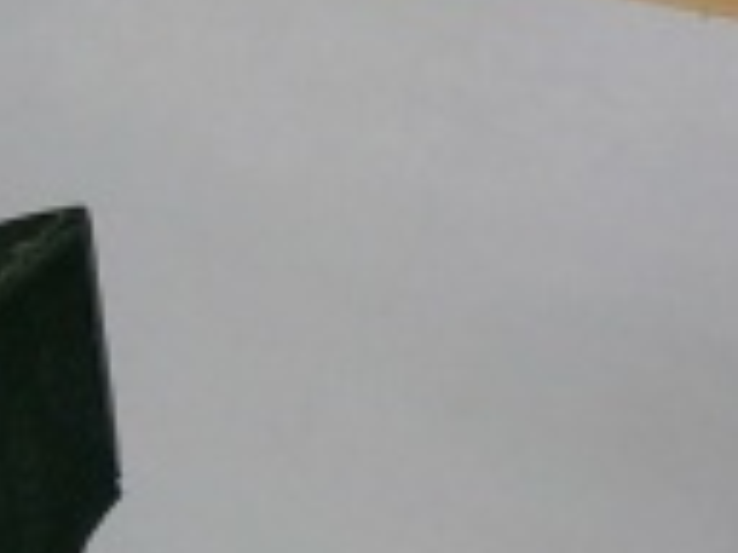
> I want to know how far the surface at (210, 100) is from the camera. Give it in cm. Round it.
42
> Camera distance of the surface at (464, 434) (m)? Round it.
0.31
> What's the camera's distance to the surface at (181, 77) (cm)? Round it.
43
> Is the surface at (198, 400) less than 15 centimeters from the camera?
No.
